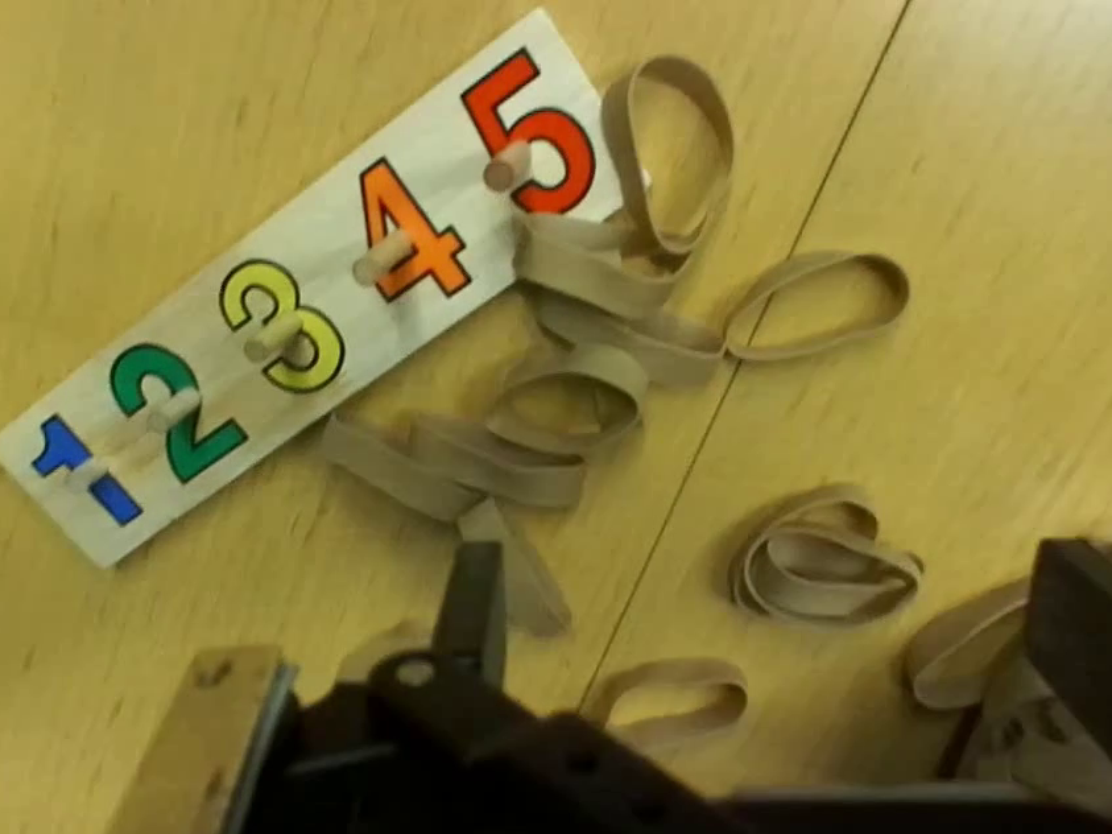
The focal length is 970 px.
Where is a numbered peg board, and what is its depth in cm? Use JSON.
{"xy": [404, 186], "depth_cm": 26.5}
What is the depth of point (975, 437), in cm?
29.3
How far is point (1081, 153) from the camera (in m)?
0.262
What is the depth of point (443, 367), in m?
0.294
